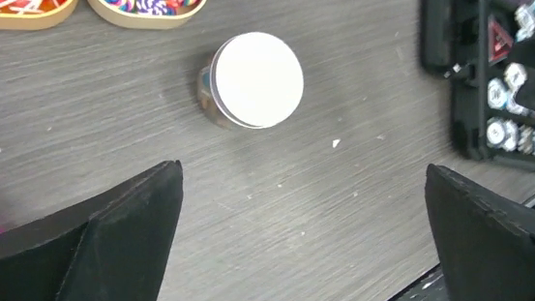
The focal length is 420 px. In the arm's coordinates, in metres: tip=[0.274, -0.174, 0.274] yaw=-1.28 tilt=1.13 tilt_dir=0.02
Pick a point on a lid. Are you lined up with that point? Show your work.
Lid: pixel (258, 79)
Where the gripper would land if it went straight down: (161, 185)
Gap right in the image ≈ 0.062 m
Gap up in the image ≈ 0.089 m
Image right, in the arm's axes = (cos(yaw), sin(yaw)) = (cos(-1.28), sin(-1.28)) = (0.287, -0.958)
Image up, in the arm's axes = (-sin(yaw), cos(yaw)) = (0.958, 0.287)
Move = gap right · image right + gap up · image up = 0.062 · (0.287, -0.958) + 0.089 · (0.958, 0.287) = (0.103, -0.034) m
New position = tip + move = (0.274, -0.174) + (0.103, -0.034) = (0.377, -0.208) m
Length of the move = √(0.103² + (-0.034)²) = 0.108 m
Lined up (within 0.02 m)? 0.108 ≥ 0.02, so no
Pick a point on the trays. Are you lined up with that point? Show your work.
Trays: pixel (25, 23)
Where the gripper would land if it went straight down: (161, 185)
Gap right in the image ≈ -0.113 m
Gap up in the image ≈ 0.117 m
Image right, in the arm's axes = (cos(yaw), sin(yaw)) = (cos(-1.28), sin(-1.28)) = (0.287, -0.958)
Image up, in the arm's axes = (-sin(yaw), cos(yaw)) = (0.958, 0.287)
Move = gap right · image right + gap up · image up = -0.113 · (0.287, -0.958) + 0.117 · (0.958, 0.287) = (0.080, 0.142) m
New position = tip + move = (0.274, -0.174) + (0.080, 0.142) = (0.354, -0.032) m
Length of the move = √(0.080² + 0.142²) = 0.163 m
Lined up (within 0.02 m)? 0.163 ≥ 0.02, so no
